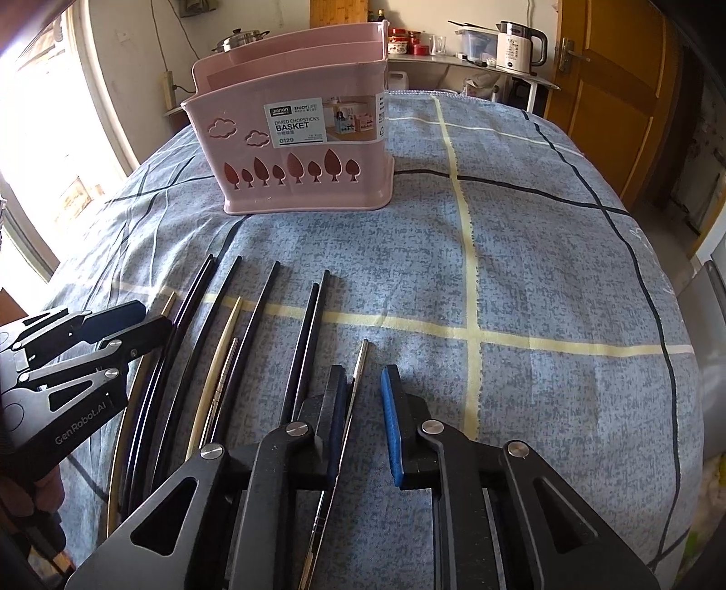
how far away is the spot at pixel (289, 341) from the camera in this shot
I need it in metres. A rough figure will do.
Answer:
Roughly 0.14 metres from the viewpoint.
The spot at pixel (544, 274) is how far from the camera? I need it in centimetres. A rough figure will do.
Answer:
15 centimetres, roughly.
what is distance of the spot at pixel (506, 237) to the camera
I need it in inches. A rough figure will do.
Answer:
That's 7 inches.
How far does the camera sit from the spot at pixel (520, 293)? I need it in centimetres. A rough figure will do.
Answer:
About 14 centimetres.
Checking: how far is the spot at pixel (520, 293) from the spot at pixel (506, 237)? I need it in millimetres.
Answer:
They're about 48 millimetres apart.
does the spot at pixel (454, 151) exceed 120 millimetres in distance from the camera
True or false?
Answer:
true
